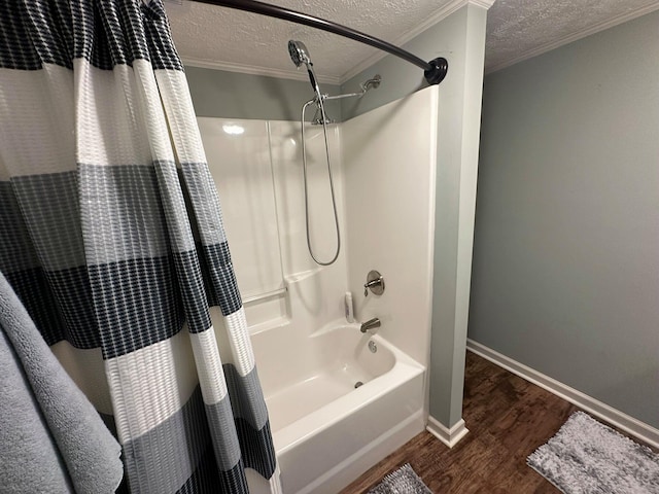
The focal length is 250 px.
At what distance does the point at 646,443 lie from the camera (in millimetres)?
1323

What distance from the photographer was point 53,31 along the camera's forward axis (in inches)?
18.3

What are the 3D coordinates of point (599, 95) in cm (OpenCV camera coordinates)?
(140, -79, 130)

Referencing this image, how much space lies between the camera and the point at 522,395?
1.68 m

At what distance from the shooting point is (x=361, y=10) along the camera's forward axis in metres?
1.03

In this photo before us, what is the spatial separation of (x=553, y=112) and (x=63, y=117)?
215cm

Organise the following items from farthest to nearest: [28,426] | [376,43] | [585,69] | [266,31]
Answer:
[585,69] → [266,31] → [376,43] → [28,426]

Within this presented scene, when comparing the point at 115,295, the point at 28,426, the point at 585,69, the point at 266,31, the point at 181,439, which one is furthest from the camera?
the point at 585,69

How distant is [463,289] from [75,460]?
139 centimetres

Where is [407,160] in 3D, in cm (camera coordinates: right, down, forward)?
(41, -46, 131)

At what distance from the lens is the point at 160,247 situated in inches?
22.1

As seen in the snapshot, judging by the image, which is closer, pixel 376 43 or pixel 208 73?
pixel 376 43

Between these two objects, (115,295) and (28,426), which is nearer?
(28,426)

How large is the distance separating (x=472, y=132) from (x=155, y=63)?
1.16 metres

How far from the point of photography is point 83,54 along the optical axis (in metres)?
0.47

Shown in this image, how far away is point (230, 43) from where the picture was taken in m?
1.20

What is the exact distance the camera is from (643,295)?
1.29 m

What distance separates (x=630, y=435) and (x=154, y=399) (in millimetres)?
2298

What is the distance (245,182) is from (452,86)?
1189 millimetres

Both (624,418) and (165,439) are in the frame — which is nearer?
(165,439)

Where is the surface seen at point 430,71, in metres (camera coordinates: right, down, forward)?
(0.45, -0.79, 1.12)

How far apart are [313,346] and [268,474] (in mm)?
1105

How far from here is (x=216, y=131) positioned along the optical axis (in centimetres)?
144
